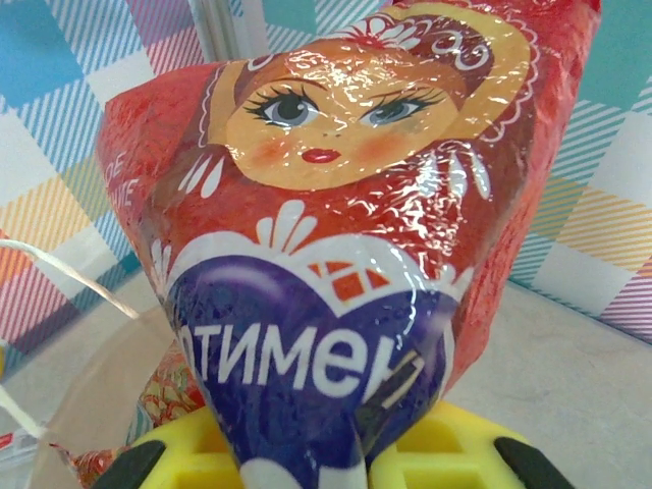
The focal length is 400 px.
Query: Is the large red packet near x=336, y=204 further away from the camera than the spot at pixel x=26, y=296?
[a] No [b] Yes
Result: a
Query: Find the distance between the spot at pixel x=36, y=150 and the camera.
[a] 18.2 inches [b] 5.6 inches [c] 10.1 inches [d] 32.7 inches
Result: a
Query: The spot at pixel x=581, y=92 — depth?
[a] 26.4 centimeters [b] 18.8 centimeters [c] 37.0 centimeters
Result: c
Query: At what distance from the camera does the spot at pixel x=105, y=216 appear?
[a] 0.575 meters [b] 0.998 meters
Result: a
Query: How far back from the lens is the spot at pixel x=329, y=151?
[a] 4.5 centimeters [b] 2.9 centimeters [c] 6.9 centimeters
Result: c
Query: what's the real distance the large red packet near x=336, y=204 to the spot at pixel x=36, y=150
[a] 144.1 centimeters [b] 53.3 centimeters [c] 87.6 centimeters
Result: b
